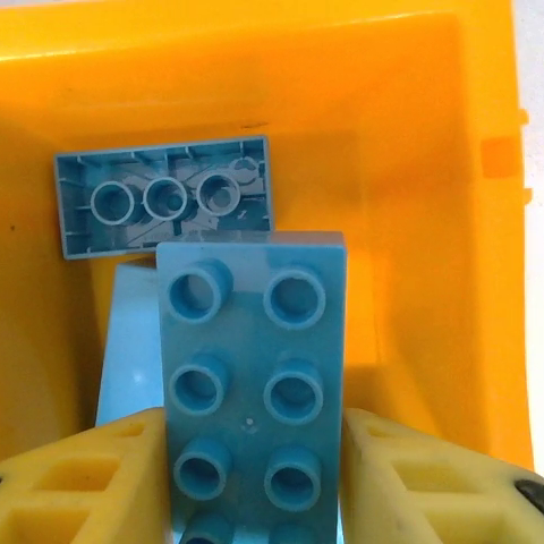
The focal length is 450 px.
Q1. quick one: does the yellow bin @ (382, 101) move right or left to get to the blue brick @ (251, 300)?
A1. left

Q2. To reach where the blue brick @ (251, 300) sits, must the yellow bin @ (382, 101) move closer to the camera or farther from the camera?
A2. closer

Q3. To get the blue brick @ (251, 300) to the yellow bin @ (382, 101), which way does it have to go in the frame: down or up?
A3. up

